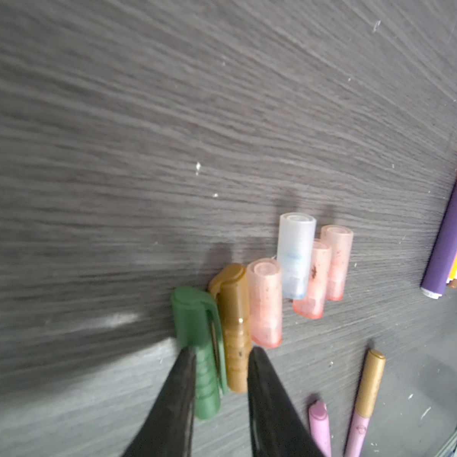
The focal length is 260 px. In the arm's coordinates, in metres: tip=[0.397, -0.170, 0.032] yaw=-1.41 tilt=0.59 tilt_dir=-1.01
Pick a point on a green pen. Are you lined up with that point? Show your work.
Green pen: pixel (197, 319)
Going straight down, the gripper lands at: (209, 353)
Error right in the image: about -0.005 m
Error up in the image: about 0.016 m
Image right, in the arm's axes = (cos(yaw), sin(yaw)) = (cos(-1.41), sin(-1.41)) = (0.160, -0.987)
Image up, in the arm's axes = (-sin(yaw), cos(yaw)) = (0.987, 0.160)
Move = error right * image right + error up * image up = -0.005 * (0.160, -0.987) + 0.016 * (0.987, 0.160) = (0.015, 0.007) m
Goal = tip + move = (0.397, -0.170) + (0.015, 0.007) = (0.412, -0.163) m
Length of the move = sqrt(0.015^2 + 0.007^2) = 0.017 m
Lined up (within 0.02 m)? 0.017 < 0.02, so yes
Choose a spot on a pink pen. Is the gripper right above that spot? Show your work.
Pink pen: pixel (318, 411)
Going straight down, the gripper lands at: (209, 353)
Error right in the image: about 0.090 m
Error up in the image: about -0.091 m
Image right, in the arm's axes = (cos(yaw), sin(yaw)) = (cos(-1.41), sin(-1.41)) = (0.160, -0.987)
Image up, in the arm's axes = (-sin(yaw), cos(yaw)) = (0.987, 0.160)
Move = error right * image right + error up * image up = 0.090 * (0.160, -0.987) + (-0.091) * (0.987, 0.160) = (-0.075, -0.103) m
Goal = tip + move = (0.397, -0.170) + (-0.075, -0.103) = (0.322, -0.273) m
Length of the move = sqrt((-0.075)^2 + (-0.103)^2) = 0.127 m
Lined up (within 0.02 m)? 0.127 >= 0.02, so no
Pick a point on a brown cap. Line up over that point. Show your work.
Brown cap: pixel (374, 362)
Going straight down, the gripper lands at: (209, 353)
Error right in the image: about 0.153 m
Error up in the image: about -0.081 m
Image right, in the arm's axes = (cos(yaw), sin(yaw)) = (cos(-1.41), sin(-1.41)) = (0.160, -0.987)
Image up, in the arm's axes = (-sin(yaw), cos(yaw)) = (0.987, 0.160)
Move = error right * image right + error up * image up = 0.153 * (0.160, -0.987) + (-0.081) * (0.987, 0.160) = (-0.055, -0.164) m
Goal = tip + move = (0.397, -0.170) + (-0.055, -0.164) = (0.342, -0.334) m
Length of the move = sqrt((-0.055)^2 + (-0.164)^2) = 0.173 m
Lined up to begin with (within 0.02 m)? 0.173 >= 0.02, so no
